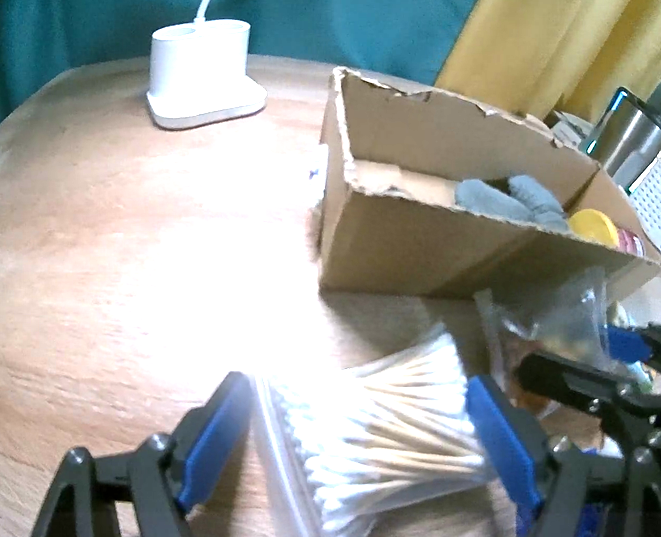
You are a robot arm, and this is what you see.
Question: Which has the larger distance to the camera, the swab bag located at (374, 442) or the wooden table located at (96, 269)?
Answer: wooden table

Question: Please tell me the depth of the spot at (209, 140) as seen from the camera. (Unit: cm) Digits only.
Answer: 21.6

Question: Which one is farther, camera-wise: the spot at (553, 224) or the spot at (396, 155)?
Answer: spot at (396, 155)

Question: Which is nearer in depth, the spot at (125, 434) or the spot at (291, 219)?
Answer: spot at (125, 434)

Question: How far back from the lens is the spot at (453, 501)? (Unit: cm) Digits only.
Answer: 10.0

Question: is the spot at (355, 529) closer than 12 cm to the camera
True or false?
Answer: true

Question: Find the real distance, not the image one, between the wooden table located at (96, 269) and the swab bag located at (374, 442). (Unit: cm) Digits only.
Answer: 15.4

